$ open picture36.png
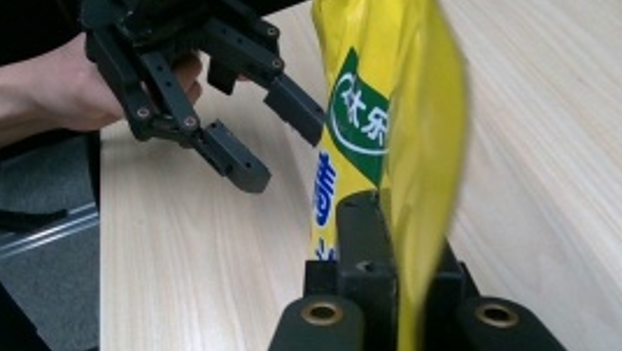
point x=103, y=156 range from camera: 41.1 centimetres
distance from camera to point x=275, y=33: 29.4 centimetres
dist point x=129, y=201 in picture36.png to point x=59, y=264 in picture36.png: 104.6 centimetres
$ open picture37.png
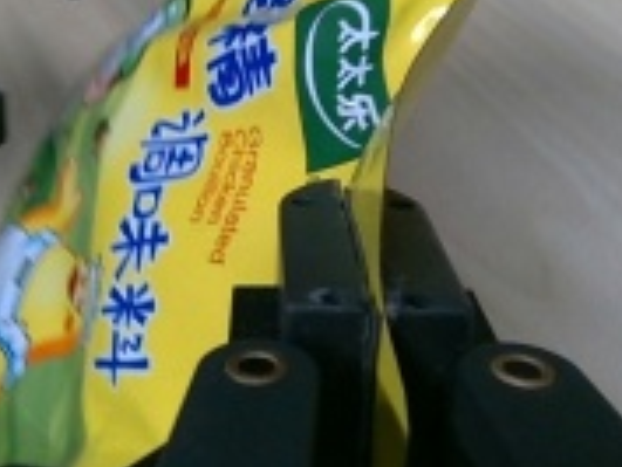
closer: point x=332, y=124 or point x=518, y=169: point x=332, y=124
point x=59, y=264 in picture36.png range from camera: 126.9 centimetres
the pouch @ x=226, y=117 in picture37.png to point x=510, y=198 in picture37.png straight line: 9.9 centimetres
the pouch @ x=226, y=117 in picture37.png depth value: 13.3 centimetres
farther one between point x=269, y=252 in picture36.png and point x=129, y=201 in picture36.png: point x=129, y=201 in picture36.png
